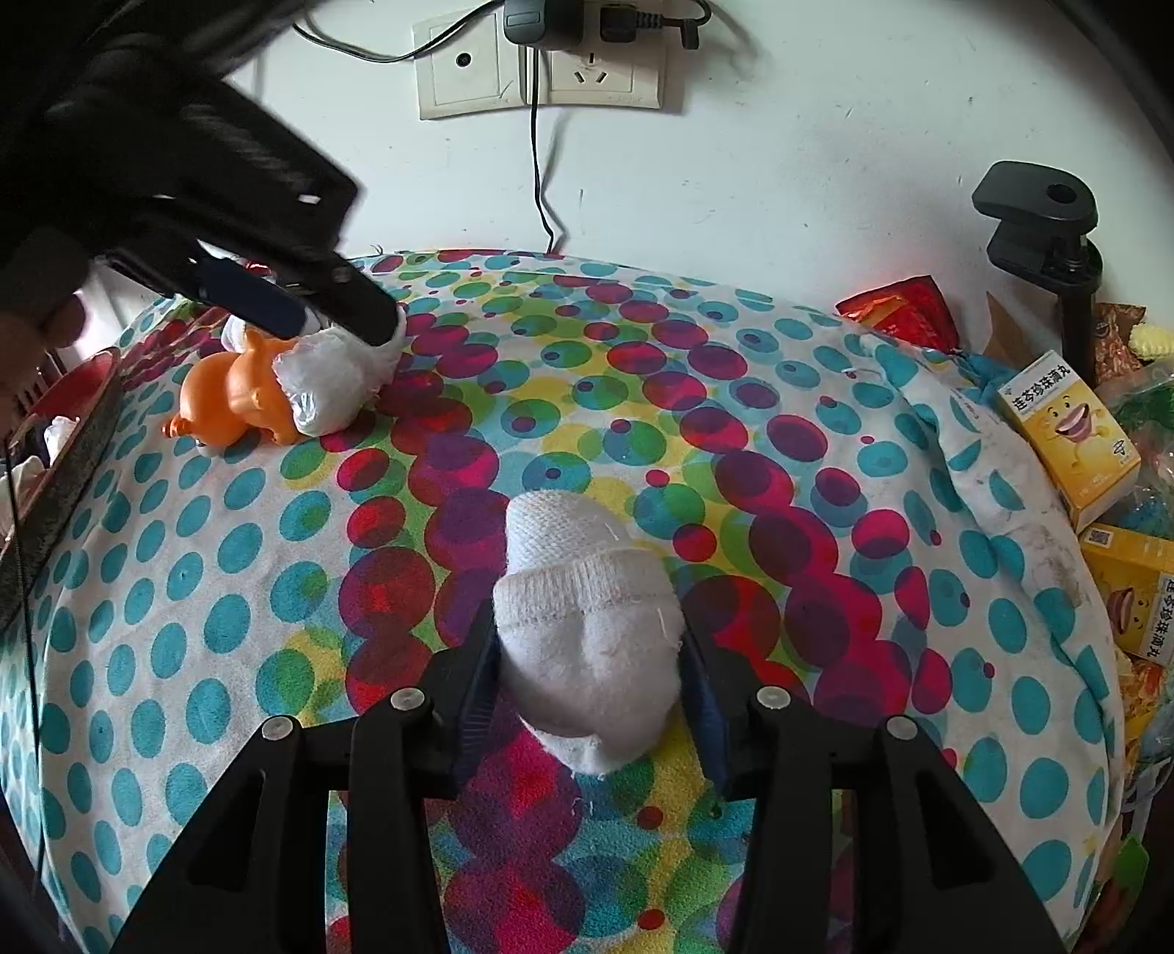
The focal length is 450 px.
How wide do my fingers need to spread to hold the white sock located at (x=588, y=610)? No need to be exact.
The white sock located at (x=588, y=610) is roughly 40 millimeters across.
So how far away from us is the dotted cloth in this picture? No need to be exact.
From the look of it, the dotted cloth is 150 millimeters from the camera.
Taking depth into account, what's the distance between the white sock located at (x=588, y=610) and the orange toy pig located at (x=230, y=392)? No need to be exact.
Going straight from the white sock located at (x=588, y=610) to the orange toy pig located at (x=230, y=392) covers 185 millimeters.
